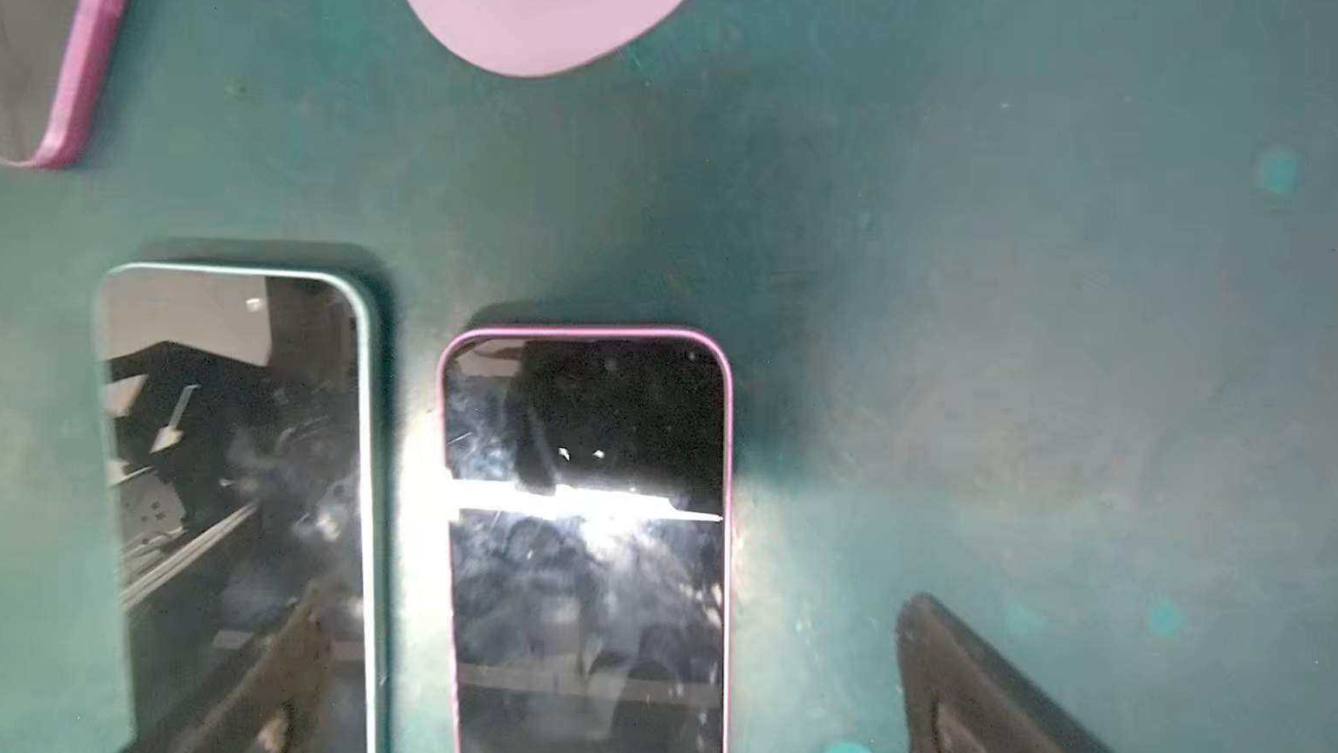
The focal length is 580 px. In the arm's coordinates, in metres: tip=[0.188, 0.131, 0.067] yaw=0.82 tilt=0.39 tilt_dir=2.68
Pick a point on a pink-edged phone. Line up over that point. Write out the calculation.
Pink-edged phone: pixel (585, 563)
Where the gripper would land: (629, 496)
Offset right in the picture ≈ -0.011 m
Offset up in the picture ≈ -0.017 m
Picture right, in the arm's axes = (cos(yaw), sin(yaw)) = (cos(0.82), sin(0.82)) = (0.682, 0.731)
Picture up, in the arm's axes = (-sin(yaw), cos(yaw)) = (-0.731, 0.682)
Move = offset right × picture right + offset up × picture up = -0.011 × (0.682, 0.731) + (-0.017) × (-0.731, 0.682) = (0.005, -0.020) m
Target = tip + move = (0.188, 0.131) + (0.005, -0.020) = (0.193, 0.111) m
Length of the move = √(0.005² + (-0.020)²) = 0.021 m
Lined up to begin with (within 0.02 m)? 0.021 ≥ 0.02, so no
